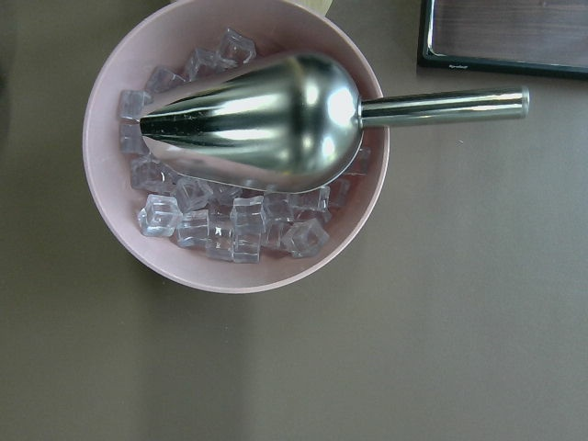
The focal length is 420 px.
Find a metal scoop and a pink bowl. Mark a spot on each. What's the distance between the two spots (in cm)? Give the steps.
Metal scoop: pixel (277, 124), depth: about 26.4 cm
Pink bowl: pixel (278, 25), depth: about 29.9 cm
Gap across the image: about 7.8 cm
Depth gap = 29.9 - 26.4 = 3.5 cm
Straight-line distance = sqrt(gap across the image^2 + depth gap^2) = sqrt(7.8^2 + 3.5^2) = 8.5 cm
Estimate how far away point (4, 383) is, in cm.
36.9
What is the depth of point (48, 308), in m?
0.37
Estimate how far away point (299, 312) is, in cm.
37.1
